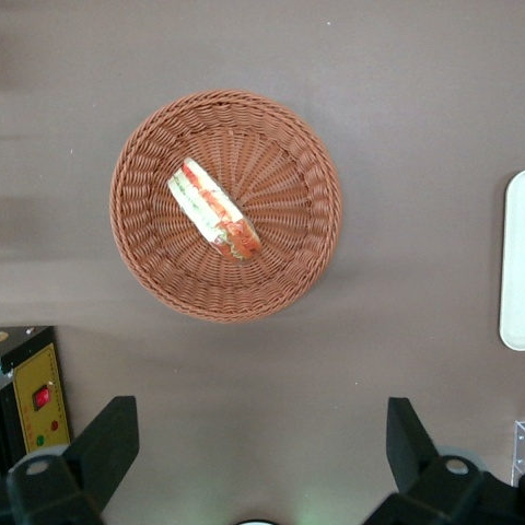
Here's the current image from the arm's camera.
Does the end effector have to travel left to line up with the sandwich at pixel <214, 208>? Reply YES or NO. YES
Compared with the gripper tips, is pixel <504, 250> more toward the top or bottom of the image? top
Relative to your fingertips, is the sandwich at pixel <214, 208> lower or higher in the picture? higher
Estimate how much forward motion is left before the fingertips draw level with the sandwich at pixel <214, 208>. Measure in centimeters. 34.0 centimeters
